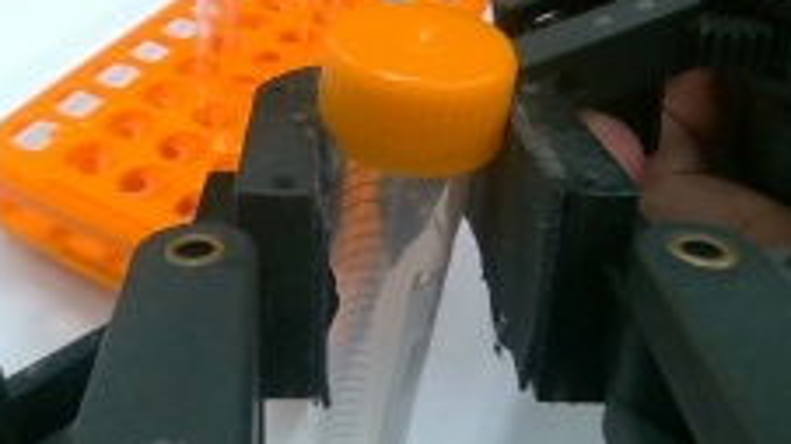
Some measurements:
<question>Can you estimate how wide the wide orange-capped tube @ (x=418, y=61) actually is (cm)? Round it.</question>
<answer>2 centimeters.</answer>
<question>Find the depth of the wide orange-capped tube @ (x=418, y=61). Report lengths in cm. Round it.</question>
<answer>9 centimeters.</answer>
